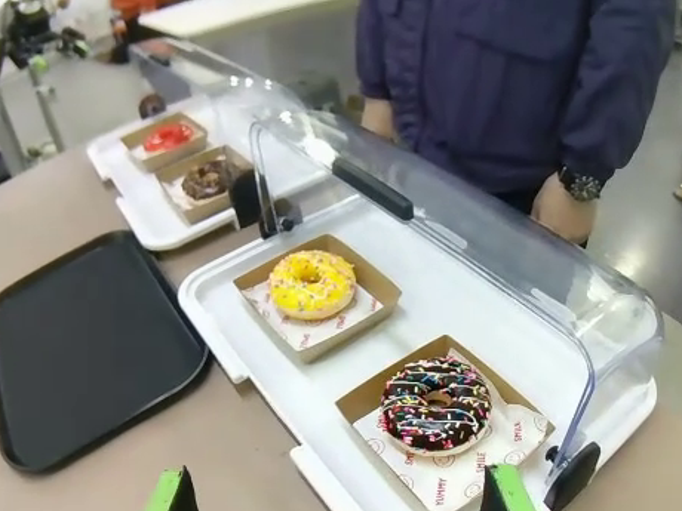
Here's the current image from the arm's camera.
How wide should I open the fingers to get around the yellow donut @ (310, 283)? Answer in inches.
3.6 inches

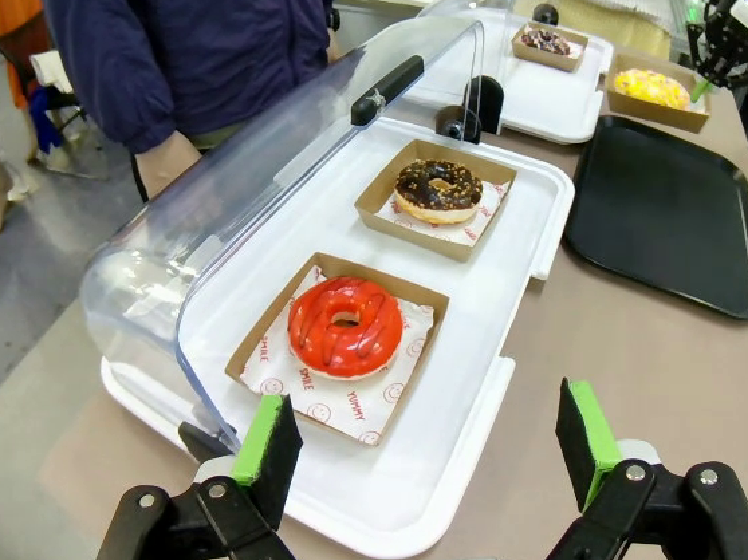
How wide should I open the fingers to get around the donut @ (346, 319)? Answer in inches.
3.6 inches

